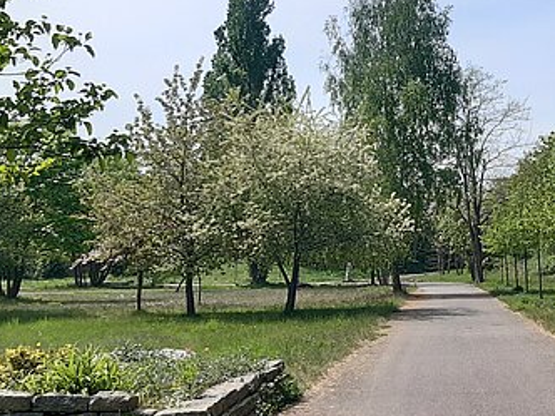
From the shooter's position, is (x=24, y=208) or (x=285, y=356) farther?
(x=24, y=208)

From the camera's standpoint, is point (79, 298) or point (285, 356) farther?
point (79, 298)

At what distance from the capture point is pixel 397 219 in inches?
1441

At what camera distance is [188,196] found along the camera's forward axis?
30.8 metres

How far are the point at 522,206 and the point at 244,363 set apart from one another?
26772 mm

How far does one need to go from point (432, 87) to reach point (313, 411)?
33.3 m

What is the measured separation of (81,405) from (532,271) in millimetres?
62744

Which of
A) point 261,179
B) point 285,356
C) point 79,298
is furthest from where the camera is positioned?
point 79,298

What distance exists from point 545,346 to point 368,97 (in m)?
24.6

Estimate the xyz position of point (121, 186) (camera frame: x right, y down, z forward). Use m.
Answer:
(-5.09, -0.73, 32.27)

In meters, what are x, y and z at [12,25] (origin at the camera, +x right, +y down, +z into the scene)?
(-1.63, -1.14, 6.15)

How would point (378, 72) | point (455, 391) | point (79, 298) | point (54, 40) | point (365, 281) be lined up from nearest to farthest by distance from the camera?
point (54, 40)
point (455, 391)
point (378, 72)
point (79, 298)
point (365, 281)

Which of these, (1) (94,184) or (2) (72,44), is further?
(1) (94,184)

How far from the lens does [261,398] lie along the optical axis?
11909 mm

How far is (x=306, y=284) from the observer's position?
5891 centimetres

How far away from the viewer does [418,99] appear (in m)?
40.7

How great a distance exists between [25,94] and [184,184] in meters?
25.2

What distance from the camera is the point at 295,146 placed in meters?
31.1

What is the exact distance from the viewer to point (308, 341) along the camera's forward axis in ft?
63.7

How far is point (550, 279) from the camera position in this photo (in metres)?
54.4

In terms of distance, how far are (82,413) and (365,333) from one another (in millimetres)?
12799

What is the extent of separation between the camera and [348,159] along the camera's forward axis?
105 feet

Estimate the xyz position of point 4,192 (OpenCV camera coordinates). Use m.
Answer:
(-8.99, -0.52, 33.03)
